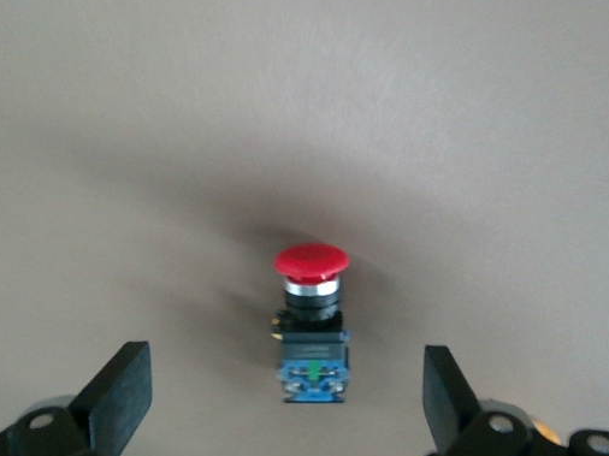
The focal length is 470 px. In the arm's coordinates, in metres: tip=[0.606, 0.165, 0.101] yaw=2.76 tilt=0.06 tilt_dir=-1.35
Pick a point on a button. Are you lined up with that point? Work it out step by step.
Button: at (313, 320)
Where the gripper would land: (303, 295)
Offset right in the picture ≈ 0.005 m
Offset up in the picture ≈ -0.014 m
Picture right, in the arm's axes = (cos(yaw), sin(yaw)) = (cos(2.76), sin(2.76)) = (-0.928, 0.372)
Picture up, in the arm's axes = (-sin(yaw), cos(yaw)) = (-0.372, -0.928)
Move = offset right × picture right + offset up × picture up = 0.005 × (-0.928, 0.372) + (-0.014) × (-0.372, -0.928) = (0.001, 0.015) m
New position = tip + move = (0.606, 0.165) + (0.001, 0.015) = (0.607, 0.180) m
Distance to move = √(0.001² + 0.015²) = 0.015 m
Lined up (within 0.02 m)? 0.015 < 0.02, so yes
